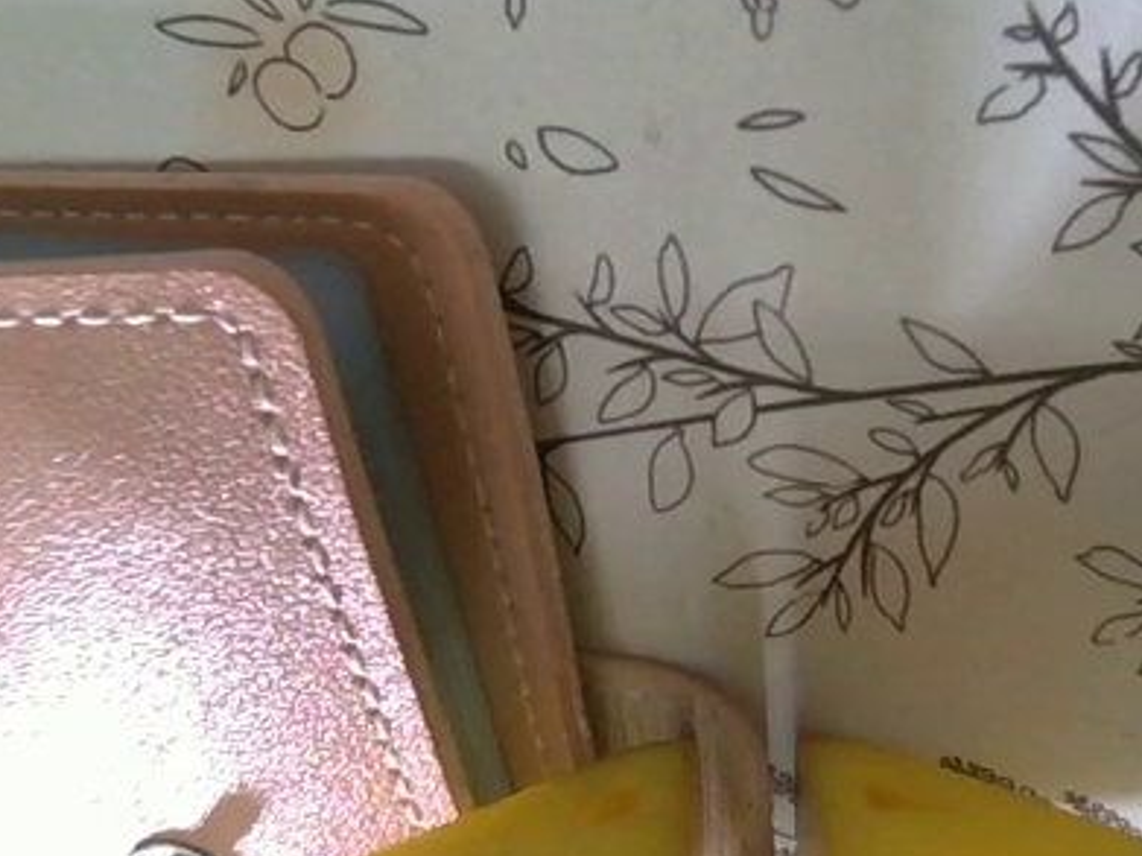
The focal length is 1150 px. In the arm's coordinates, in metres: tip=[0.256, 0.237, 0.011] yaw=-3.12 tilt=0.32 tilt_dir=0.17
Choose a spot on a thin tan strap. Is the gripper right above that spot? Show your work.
Thin tan strap: pixel (728, 831)
Going straight down, the gripper lands at: (750, 793)
Error right in the image ≈ -0.001 m
Error up in the image ≈ -0.001 m
Image right, in the arm's axes = (cos(yaw), sin(yaw)) = (cos(-3.12), sin(-3.12)) = (-1.000, -0.022)
Image up, in the arm's axes = (-sin(yaw), cos(yaw)) = (0.022, -1.000)
Move = error right * image right + error up * image up = -0.001 * (-1.000, -0.022) + (-0.001) * (0.022, -1.000) = (0.001, 0.001) m
New position = tip + move = (0.256, 0.237) + (0.001, 0.001) = (0.257, 0.238) m
Length of the move = sqrt(0.001^2 + 0.001^2) = 0.001 m
Lined up (within 0.02 m)? 0.001 < 0.02, so yes
